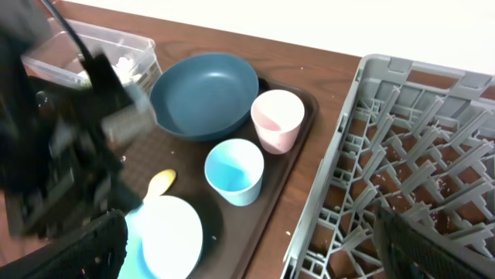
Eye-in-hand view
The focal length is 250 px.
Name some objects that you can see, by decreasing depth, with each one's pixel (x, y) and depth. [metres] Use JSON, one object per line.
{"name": "dark blue bowl", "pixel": [208, 96], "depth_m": 0.501}
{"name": "yellow spoon", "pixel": [162, 181], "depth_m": 0.405}
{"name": "pink cup", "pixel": [277, 115], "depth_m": 0.396}
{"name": "gray dish rack", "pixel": [416, 139], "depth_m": 0.390}
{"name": "light blue cup", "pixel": [234, 168], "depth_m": 0.370}
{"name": "white plate", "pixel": [165, 239], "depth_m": 0.356}
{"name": "dark brown tray", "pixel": [232, 233], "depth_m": 0.353}
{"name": "light blue plate", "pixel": [134, 266], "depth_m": 0.338}

